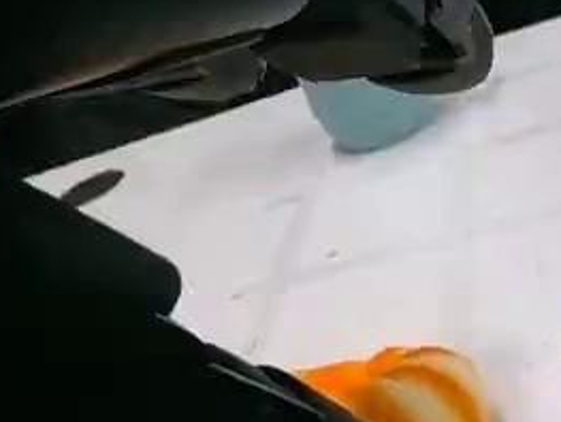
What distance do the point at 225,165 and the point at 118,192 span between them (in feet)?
0.287

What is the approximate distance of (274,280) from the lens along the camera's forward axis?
0.402m

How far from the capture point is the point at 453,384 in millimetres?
235

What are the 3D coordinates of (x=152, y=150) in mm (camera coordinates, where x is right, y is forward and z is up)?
(-98, 662, 47)

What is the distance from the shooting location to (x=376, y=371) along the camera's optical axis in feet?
0.778

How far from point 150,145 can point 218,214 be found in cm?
19.9

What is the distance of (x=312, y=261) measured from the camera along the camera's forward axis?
1.326ft

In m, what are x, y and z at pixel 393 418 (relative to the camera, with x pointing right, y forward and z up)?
(0.030, 0.221, -0.055)

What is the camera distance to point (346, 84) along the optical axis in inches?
18.62

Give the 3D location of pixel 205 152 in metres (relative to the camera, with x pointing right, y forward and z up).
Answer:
(-0.052, 0.604, 0.042)

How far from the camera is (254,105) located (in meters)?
0.657

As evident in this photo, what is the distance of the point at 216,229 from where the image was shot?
47.9 centimetres

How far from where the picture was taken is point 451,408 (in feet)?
0.750

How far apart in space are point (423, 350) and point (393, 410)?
1.41 inches

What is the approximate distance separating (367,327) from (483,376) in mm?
63

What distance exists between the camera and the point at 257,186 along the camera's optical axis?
0.510 metres
